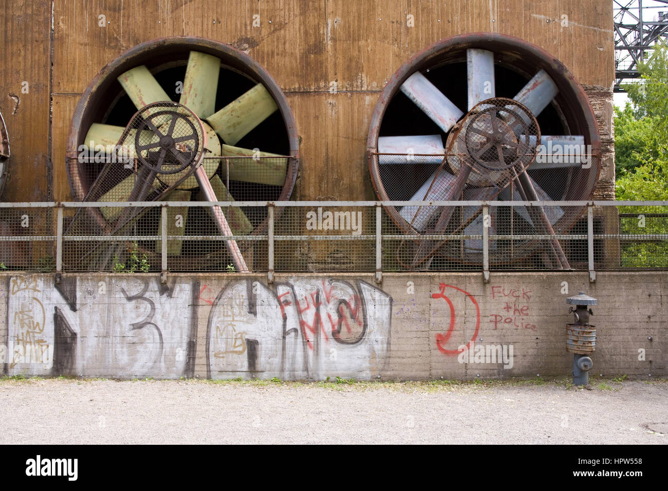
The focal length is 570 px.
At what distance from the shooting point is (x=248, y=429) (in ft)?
17.4

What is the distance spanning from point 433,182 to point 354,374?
11.2ft

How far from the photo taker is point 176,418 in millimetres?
5621

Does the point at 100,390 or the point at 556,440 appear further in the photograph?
the point at 100,390

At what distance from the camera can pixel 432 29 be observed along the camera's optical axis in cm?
1036

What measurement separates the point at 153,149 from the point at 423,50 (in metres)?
4.91

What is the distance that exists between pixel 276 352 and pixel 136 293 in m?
2.00

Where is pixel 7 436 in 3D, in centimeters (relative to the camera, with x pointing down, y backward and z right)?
(168, -499, -288)

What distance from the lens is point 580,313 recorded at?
7.04 meters

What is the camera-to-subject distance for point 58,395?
21.4 feet

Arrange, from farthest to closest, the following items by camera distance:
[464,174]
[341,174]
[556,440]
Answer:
1. [341,174]
2. [464,174]
3. [556,440]

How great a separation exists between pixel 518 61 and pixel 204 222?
6.34m

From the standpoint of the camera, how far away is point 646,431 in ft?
17.4

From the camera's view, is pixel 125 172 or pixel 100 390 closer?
pixel 100 390

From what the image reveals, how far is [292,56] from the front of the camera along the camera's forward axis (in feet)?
34.0

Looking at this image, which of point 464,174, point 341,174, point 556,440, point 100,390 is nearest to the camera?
point 556,440

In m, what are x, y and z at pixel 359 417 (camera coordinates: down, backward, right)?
(1.75, -5.76, 0.26)

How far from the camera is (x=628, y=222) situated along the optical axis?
798cm

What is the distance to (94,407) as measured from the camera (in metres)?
6.04

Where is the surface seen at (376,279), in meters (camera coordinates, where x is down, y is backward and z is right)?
(0.44, -7.40, 0.55)

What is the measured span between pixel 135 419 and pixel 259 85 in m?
6.35

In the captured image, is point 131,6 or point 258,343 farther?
point 131,6

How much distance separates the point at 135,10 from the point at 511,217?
7.75 metres
